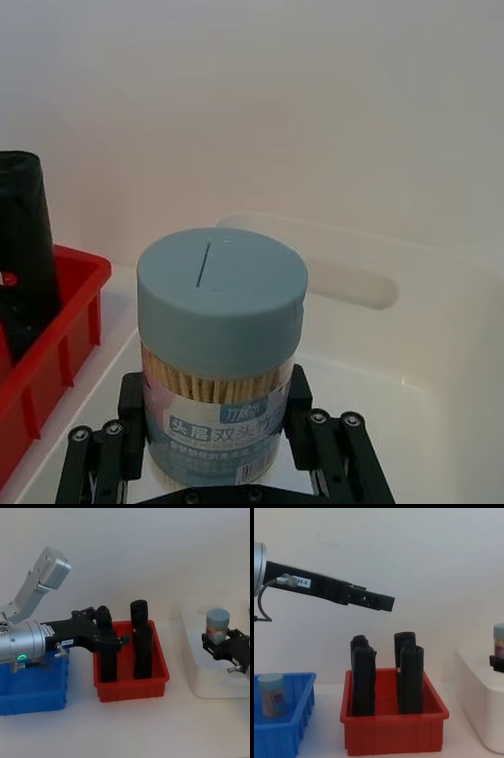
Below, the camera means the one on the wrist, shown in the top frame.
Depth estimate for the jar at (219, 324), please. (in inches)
4.3in.
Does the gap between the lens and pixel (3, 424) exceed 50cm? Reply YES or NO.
NO.
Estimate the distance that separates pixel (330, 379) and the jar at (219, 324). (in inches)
11.3in.
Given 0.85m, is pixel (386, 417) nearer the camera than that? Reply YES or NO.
YES.
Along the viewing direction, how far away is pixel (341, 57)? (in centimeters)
34.9cm.
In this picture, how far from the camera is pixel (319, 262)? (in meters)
0.364m.
